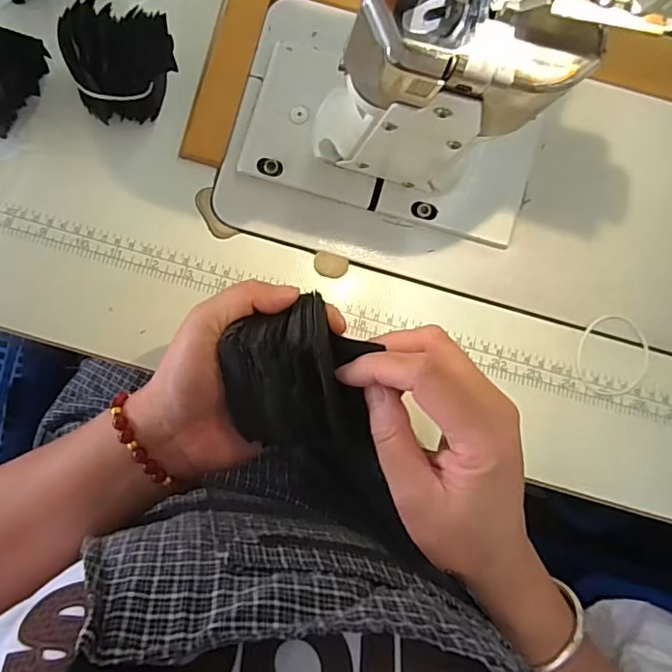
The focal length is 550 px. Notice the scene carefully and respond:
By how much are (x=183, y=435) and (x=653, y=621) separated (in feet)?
1.27

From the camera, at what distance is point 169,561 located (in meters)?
0.23

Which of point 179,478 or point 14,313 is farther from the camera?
point 14,313

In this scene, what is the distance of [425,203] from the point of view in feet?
1.27

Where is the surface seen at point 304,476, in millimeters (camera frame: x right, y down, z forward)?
(-29, 116, 477)

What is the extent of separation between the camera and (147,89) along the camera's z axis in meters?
0.34

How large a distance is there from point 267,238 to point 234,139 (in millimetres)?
77

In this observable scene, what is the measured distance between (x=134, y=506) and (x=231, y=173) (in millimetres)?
227

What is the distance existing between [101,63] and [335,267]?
0.20 m

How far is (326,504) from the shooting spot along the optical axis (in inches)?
17.36

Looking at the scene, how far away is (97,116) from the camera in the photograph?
1.185ft

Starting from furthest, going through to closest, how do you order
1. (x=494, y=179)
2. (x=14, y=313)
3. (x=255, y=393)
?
1. (x=494, y=179)
2. (x=14, y=313)
3. (x=255, y=393)

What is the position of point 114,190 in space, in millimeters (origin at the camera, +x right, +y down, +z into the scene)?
(-159, -104, 367)

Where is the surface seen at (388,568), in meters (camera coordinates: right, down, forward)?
(0.022, 0.104, 0.266)

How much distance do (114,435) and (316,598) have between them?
135 millimetres

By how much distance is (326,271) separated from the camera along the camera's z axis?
1.263ft

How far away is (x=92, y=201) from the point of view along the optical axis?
1.193ft

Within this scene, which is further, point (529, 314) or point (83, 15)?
point (529, 314)

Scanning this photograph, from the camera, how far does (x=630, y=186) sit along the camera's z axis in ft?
1.37

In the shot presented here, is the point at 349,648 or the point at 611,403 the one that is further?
the point at 611,403

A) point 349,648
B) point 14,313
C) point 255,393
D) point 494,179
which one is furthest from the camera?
point 494,179

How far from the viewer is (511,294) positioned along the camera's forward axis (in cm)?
40.9

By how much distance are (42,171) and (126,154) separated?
0.06 m
